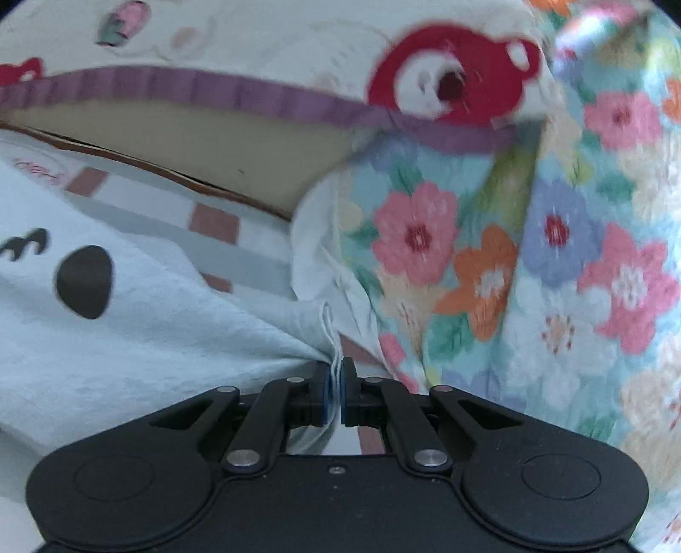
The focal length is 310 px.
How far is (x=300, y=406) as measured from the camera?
0.087 m

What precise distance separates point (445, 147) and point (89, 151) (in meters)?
0.517

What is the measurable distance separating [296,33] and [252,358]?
369 mm

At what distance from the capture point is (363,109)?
347 mm

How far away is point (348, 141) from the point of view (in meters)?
0.414

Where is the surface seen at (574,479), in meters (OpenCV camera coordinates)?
(0.047, 0.037, 0.041)

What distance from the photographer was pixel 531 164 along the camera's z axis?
38.3cm

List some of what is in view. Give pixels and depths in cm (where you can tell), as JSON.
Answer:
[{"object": "floral quilt", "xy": [510, 255], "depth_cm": 40.7}, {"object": "T-shirt", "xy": [149, 340]}]

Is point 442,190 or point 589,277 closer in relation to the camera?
point 589,277

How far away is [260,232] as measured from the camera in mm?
429

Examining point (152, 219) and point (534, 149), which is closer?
point (152, 219)

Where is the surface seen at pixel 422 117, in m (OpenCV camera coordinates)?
(0.110, -0.227, 0.352)

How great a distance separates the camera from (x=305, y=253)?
43.1cm

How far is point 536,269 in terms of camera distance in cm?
36.6

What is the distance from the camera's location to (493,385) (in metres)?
0.374

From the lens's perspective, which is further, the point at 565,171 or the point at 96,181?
the point at 565,171

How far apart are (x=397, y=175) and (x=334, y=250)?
5.66 inches

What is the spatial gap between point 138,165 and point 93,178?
0.082 m
